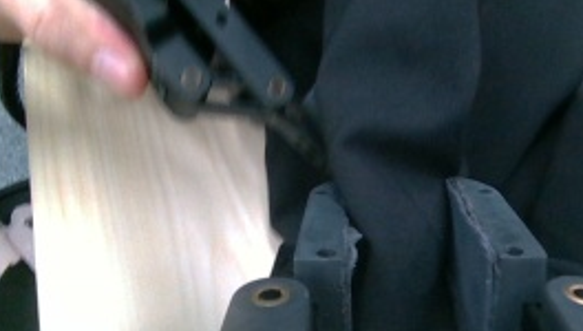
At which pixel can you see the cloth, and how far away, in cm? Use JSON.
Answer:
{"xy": [400, 146], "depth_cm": 10.1}

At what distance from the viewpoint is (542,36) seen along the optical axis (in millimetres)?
167

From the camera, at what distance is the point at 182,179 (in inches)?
8.53

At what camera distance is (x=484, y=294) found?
74mm

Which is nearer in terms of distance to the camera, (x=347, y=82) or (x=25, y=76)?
(x=347, y=82)

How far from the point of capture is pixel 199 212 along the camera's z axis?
20.4cm

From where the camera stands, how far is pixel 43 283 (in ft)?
0.677

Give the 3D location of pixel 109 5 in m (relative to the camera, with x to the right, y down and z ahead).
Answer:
(-0.046, -0.041, 0.133)

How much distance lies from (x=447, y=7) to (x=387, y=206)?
1.76 inches

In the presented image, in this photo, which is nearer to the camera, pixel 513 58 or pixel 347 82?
pixel 347 82

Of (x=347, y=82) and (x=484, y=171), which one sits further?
(x=484, y=171)

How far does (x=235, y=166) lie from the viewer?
0.213 meters

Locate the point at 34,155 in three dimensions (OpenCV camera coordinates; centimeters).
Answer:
(-12.2, -0.4, 25.1)

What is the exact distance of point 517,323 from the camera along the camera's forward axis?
0.234 ft

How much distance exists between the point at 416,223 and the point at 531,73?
0.349 ft

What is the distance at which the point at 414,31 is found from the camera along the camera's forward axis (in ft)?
0.331

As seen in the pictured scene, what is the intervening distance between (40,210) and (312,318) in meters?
0.197
